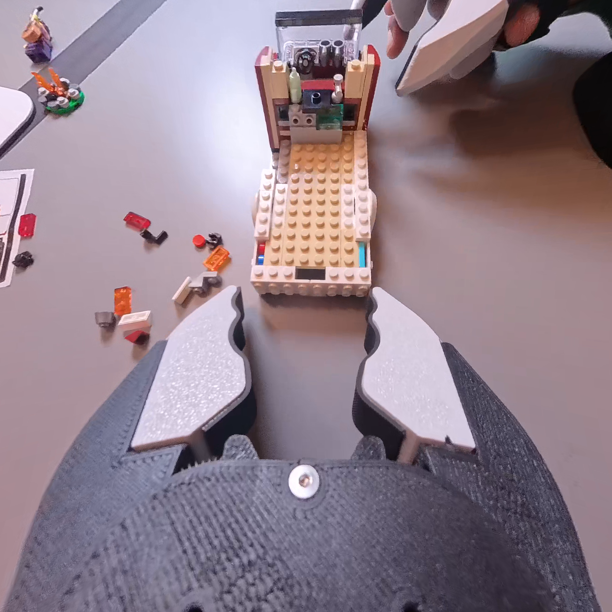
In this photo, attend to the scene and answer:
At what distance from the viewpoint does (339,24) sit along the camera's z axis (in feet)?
0.48

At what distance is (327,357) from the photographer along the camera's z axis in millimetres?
142

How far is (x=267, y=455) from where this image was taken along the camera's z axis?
0.13 m

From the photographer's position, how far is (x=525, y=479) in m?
0.05

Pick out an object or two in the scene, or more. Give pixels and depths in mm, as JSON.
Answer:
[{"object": "grey bench", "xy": [463, 265], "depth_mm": 157}, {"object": "lego truck", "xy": [314, 212], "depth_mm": 151}]

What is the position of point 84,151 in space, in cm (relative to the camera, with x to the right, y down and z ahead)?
(-17.2, -12.0, 19.9)

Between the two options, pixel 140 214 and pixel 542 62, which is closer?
pixel 140 214

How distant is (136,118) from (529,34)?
0.925ft

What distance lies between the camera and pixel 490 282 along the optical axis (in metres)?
0.15

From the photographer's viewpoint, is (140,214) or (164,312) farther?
(140,214)

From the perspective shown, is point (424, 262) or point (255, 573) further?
point (424, 262)

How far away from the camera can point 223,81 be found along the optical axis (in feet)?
0.72

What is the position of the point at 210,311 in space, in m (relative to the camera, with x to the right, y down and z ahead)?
(-0.039, 0.002, 0.105)

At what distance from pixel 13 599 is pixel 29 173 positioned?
266 mm

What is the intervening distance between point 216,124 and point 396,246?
0.17 meters

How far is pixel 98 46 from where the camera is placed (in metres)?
0.24

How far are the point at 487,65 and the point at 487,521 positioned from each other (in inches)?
12.37

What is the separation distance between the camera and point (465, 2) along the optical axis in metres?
0.13
